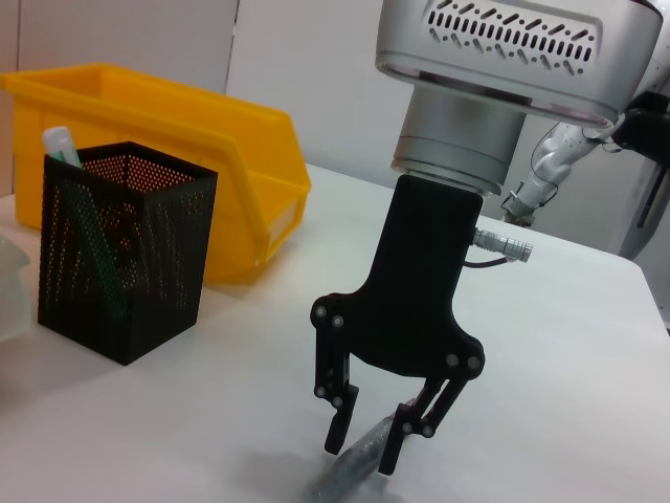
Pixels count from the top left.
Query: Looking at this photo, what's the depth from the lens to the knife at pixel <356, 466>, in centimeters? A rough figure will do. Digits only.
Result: 33
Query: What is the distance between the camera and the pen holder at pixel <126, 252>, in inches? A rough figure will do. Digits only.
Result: 14
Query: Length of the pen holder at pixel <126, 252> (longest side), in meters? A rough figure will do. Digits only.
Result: 0.14
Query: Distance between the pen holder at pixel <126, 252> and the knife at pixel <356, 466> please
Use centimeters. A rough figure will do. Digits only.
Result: 17
